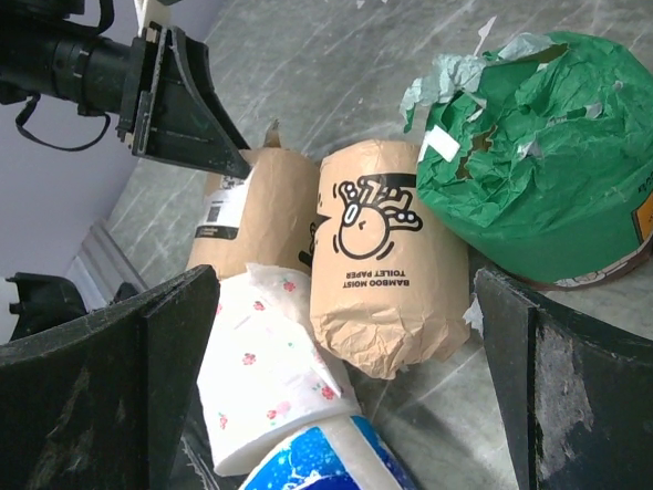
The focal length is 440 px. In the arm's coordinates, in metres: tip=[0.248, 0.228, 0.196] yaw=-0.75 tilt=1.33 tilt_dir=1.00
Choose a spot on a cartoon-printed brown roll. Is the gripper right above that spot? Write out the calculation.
Cartoon-printed brown roll: at (390, 268)
Going straight down, the gripper lands at: (519, 333)
Gap right in the image ≈ -0.041 m
Gap up in the image ≈ 0.030 m
Image right, in the arm's axes = (cos(yaw), sin(yaw)) = (cos(-0.75), sin(-0.75)) = (0.732, -0.682)
Image up, in the arm's axes = (-sin(yaw), cos(yaw)) = (0.682, 0.732)
Move = gap right × image right + gap up × image up = -0.041 × (0.732, -0.682) + 0.030 × (0.682, 0.732) = (-0.010, 0.050) m
New position = tip + move = (0.248, 0.228) + (-0.010, 0.050) = (0.238, 0.278) m
Length of the move = √((-0.010)² + 0.050²) = 0.051 m
Lined up (within 0.02 m)? 0.051 ≥ 0.02, so no
